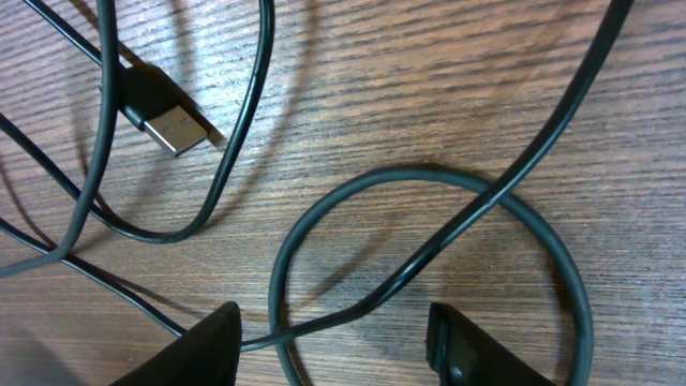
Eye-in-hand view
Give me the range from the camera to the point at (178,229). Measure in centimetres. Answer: 12.5 centimetres
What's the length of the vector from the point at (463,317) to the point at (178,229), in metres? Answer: 0.099 metres
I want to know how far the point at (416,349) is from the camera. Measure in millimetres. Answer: 112 millimetres
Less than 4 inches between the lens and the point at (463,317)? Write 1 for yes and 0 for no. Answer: 1
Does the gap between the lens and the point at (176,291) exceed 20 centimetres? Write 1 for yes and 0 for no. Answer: 0
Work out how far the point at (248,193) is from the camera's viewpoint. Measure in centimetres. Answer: 11.1 centimetres
